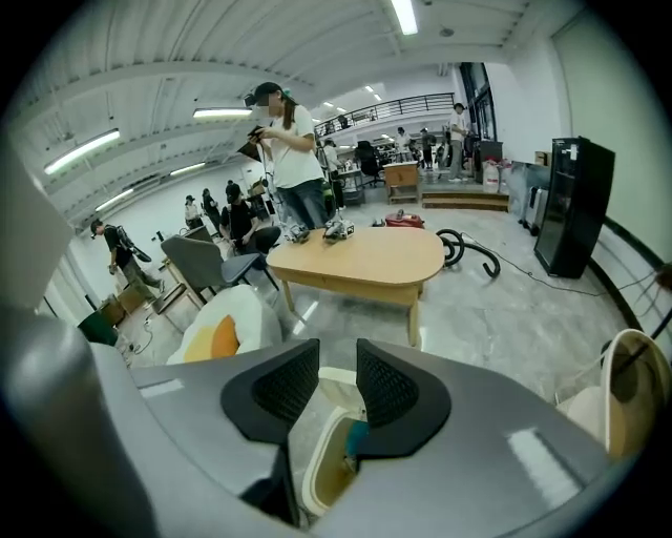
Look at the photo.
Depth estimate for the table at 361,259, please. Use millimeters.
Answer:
682
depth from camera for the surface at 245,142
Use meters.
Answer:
3.872
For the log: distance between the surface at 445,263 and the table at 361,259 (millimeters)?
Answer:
858
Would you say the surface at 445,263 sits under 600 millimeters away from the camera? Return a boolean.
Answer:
False
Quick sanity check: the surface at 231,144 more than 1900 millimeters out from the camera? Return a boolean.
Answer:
True
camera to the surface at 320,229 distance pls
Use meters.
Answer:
1.135
